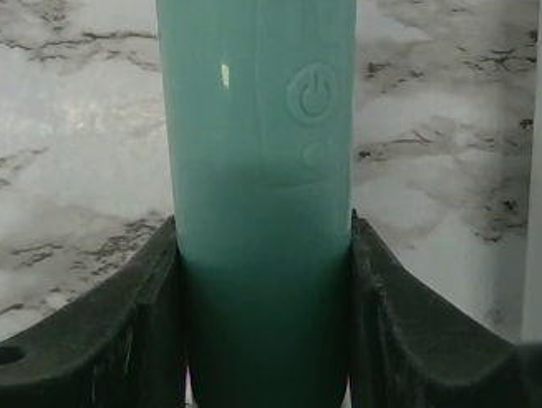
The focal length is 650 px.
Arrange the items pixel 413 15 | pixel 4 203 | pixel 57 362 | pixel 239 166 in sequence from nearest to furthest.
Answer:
pixel 57 362, pixel 239 166, pixel 413 15, pixel 4 203

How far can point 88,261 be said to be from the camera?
186mm

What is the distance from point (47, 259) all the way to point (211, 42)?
11.0 cm

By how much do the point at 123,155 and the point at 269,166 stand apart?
8.2 cm

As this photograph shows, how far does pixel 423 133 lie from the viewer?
0.17 m

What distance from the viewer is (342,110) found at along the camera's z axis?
0.365 ft

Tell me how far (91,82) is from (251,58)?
0.09 meters

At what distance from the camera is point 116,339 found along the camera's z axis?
0.275 feet

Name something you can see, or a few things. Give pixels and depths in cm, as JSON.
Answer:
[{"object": "teal mic", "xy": [252, 45], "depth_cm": 10.0}]

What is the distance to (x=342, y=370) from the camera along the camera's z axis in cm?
13.3

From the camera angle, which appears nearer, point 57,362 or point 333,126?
point 57,362

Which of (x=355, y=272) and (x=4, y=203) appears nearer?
(x=355, y=272)

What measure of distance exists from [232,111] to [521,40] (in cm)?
9.1

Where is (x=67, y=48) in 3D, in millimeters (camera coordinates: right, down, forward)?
(-56, -42, 177)

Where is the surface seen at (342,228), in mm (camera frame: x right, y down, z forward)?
(13, 4, 121)

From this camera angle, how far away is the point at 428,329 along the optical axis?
8.6 centimetres

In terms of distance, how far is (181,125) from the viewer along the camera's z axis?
0.11 metres

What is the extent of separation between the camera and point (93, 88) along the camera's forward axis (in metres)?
0.18
